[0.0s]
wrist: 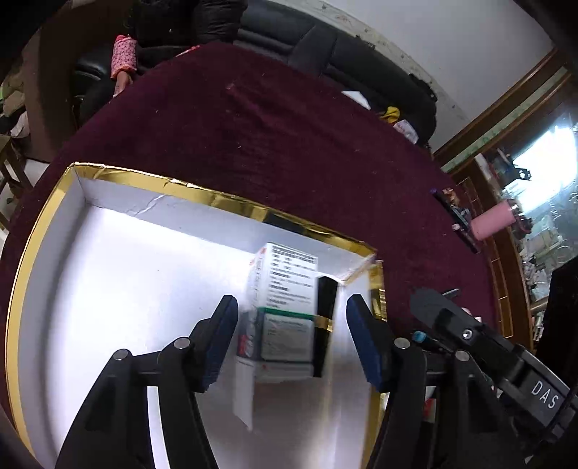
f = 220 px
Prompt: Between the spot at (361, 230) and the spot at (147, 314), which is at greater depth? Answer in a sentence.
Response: The spot at (361, 230) is farther.

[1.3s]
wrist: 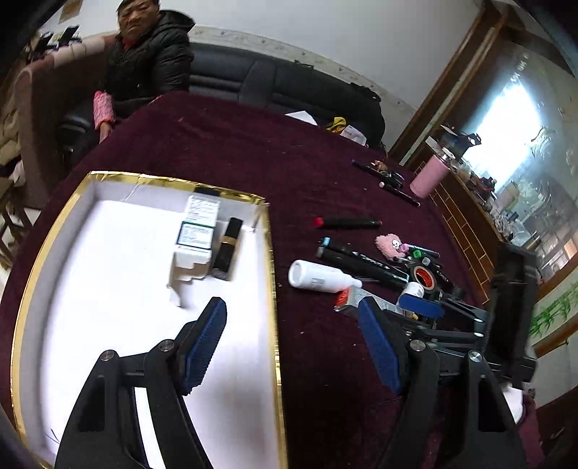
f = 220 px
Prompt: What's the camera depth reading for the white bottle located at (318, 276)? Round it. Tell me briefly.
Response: 23 centimeters, roughly.

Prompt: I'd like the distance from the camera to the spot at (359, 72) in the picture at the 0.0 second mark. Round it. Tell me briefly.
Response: Estimated at 90 centimeters.

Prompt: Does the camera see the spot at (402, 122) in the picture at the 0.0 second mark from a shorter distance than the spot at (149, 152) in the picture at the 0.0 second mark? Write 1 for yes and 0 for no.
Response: 0

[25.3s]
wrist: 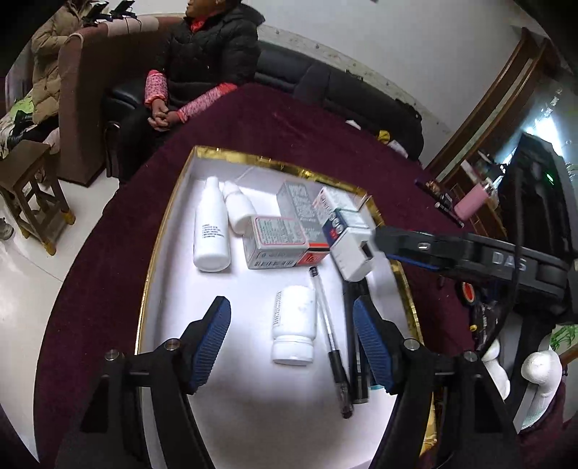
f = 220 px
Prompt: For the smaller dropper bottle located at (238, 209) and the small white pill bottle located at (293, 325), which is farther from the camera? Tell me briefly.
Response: The smaller dropper bottle, I'd say.

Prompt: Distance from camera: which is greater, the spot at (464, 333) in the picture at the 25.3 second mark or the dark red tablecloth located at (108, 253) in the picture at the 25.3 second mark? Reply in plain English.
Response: Farther: the spot at (464, 333) in the picture at the 25.3 second mark

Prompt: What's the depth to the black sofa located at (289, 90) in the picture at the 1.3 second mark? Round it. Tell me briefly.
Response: About 113 centimeters from the camera.

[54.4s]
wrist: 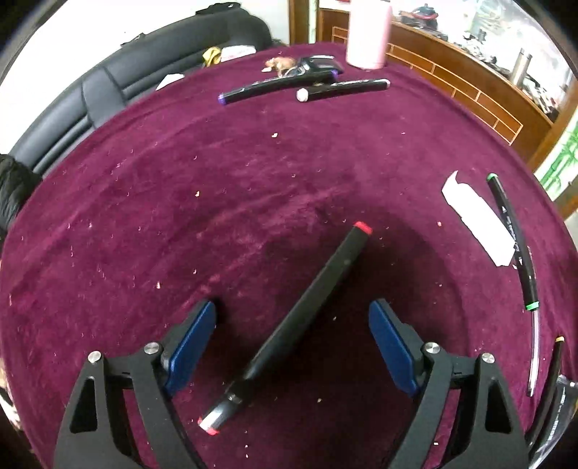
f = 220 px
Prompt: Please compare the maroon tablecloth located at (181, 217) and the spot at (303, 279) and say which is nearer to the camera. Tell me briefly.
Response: Closer: the spot at (303, 279)

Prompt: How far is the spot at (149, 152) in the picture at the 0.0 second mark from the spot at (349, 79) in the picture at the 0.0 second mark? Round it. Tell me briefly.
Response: Best guess: 121 centimeters.

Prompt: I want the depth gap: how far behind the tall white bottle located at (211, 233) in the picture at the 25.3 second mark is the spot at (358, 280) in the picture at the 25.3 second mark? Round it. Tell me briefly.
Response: Close to 5 centimeters.

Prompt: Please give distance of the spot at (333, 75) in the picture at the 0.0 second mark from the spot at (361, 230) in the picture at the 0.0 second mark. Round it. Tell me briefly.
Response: Best guess: 113 centimeters.

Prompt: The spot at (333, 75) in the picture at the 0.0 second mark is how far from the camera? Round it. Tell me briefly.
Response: 92 centimeters.

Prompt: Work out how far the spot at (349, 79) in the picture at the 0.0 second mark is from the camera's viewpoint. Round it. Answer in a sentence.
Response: Its depth is about 93 centimeters.

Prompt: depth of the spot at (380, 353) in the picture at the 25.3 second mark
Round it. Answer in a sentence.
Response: It's roughly 8 centimeters from the lens.

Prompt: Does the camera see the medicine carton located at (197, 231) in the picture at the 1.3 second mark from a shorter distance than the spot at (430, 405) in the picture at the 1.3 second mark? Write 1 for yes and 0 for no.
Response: 0

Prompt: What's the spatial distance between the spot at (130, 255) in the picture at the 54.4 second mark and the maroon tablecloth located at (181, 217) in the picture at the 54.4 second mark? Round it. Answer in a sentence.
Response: That's roughly 5 centimeters.

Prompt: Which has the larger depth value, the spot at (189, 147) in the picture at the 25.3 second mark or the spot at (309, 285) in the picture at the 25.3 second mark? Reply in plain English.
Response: The spot at (189, 147) in the picture at the 25.3 second mark, I'd say.

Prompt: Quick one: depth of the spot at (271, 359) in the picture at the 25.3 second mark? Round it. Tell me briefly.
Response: Depth: 15 centimeters.

